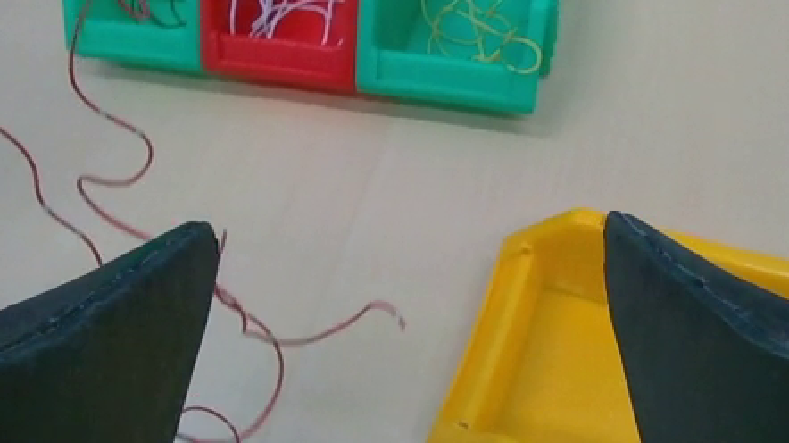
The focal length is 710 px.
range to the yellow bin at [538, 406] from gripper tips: 0.244 m
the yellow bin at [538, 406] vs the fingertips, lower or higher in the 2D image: lower
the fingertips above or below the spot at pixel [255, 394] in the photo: above
